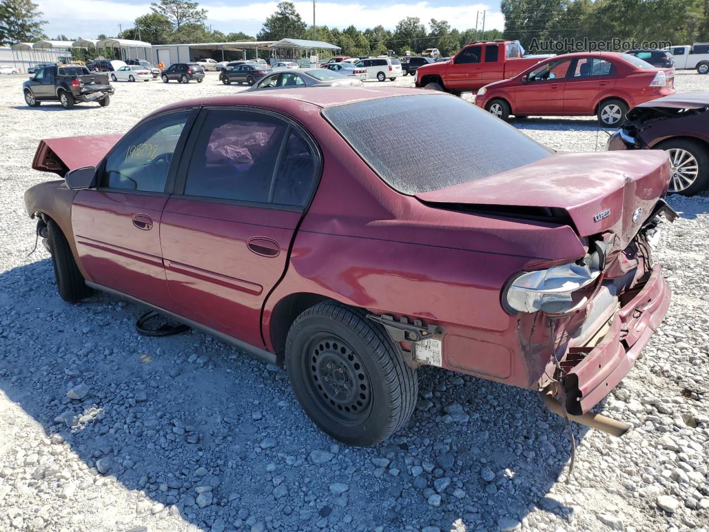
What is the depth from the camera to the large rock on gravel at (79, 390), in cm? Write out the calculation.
Opposite edges: (69, 398), (88, 387)
Physical size parallel to the image plane: about 13.6 cm
Size in pixels = sqrt((88 - 69)^2 + (398 - 387)^2) = 22 px
Focal length: about 540 px
Depth = focal length * physical size / size in pixels = 540 * 13.6 / 22 = 333.8 cm
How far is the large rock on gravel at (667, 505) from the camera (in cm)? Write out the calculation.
Opposite edges: (656, 503), (679, 503)
Physical size parallel to the image plane: about 9.9 cm
Size in pixels = 679 - 656 = 23 px
Depth = focal length * physical size / size in pixels = 540 * 9.9 / 23 = 232.4 cm
